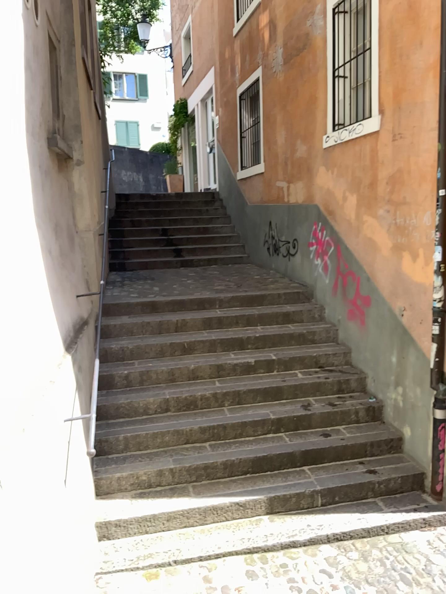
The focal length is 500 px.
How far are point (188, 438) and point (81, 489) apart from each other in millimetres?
1214

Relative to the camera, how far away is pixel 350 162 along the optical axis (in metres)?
4.88

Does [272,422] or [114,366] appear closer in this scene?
[272,422]

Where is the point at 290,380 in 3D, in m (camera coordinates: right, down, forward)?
(0.63, 0.81, 4.70)

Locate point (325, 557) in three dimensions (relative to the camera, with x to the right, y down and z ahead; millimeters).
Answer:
(669, 1731, 3281)

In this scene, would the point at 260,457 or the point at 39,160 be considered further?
the point at 260,457

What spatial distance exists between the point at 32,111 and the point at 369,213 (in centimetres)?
294

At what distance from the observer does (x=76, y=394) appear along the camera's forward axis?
3.47 meters

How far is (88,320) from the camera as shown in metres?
4.68

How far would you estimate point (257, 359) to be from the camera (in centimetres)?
491

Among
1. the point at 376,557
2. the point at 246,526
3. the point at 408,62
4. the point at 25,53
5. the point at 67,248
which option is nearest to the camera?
the point at 25,53

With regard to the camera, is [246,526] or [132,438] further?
[132,438]

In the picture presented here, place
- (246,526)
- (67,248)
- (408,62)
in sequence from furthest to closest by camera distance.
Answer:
(67,248)
(408,62)
(246,526)

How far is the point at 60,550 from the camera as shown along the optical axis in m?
2.41

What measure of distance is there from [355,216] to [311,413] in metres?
1.93

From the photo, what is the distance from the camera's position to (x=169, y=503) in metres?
3.61

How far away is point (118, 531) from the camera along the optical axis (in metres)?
3.46

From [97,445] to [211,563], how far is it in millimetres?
1324

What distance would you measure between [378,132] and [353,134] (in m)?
0.46

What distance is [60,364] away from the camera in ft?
10.4

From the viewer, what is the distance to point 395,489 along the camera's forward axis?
396 centimetres

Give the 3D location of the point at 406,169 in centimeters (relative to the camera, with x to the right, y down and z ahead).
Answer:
(147, -101, 399)

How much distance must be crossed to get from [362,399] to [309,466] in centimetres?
91
